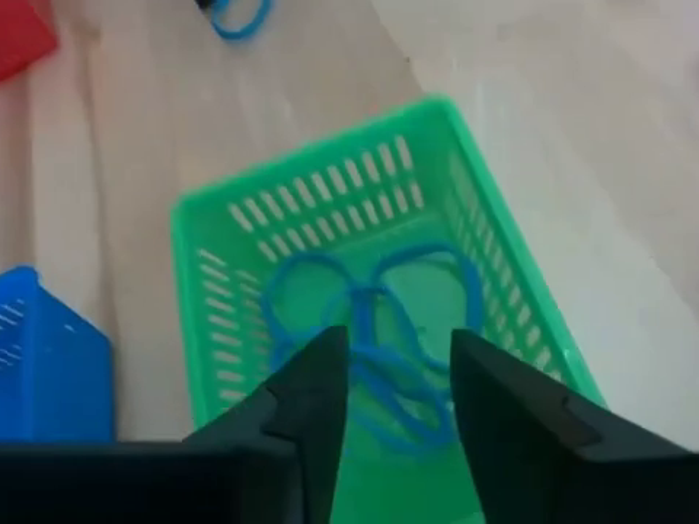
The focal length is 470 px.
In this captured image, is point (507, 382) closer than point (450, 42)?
Yes

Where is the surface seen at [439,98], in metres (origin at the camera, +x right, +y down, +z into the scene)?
(0.032, -0.058, 0.167)

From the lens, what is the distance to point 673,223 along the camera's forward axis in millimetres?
185

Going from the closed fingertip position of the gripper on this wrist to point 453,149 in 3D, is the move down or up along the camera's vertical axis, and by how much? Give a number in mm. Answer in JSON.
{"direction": "up", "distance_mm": 59}

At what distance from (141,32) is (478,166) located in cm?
28.4

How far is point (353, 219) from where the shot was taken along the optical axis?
8.11 inches

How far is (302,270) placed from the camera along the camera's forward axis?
218mm

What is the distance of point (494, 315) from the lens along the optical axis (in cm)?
17.8

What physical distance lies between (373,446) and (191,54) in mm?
262

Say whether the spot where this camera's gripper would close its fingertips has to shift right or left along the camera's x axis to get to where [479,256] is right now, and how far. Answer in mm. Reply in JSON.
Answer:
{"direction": "right", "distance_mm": 36}

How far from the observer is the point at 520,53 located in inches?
9.31

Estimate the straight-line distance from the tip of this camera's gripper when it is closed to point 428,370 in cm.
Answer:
8.3

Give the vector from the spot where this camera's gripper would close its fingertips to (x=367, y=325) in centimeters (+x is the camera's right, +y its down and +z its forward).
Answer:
(-0.5, 0.8, 9.1)

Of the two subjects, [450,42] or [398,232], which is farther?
[450,42]

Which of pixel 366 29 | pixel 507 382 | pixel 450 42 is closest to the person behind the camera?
pixel 507 382

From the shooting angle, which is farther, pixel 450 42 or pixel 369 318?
pixel 450 42

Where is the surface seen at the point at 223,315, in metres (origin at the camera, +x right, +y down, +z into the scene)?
(-0.047, 0.020, 0.178)

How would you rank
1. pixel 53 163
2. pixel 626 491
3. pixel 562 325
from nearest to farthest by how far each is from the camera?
pixel 626 491 < pixel 562 325 < pixel 53 163

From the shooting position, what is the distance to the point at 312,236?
0.21 metres

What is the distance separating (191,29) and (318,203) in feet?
0.65

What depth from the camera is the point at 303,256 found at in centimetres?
21.5

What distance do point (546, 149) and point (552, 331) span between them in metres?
0.12

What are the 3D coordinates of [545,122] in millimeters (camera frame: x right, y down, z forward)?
(91, -65, 217)

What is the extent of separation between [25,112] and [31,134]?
24 millimetres

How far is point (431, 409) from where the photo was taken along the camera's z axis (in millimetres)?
180

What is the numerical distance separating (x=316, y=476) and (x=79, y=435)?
0.16 meters

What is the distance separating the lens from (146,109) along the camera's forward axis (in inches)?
11.59
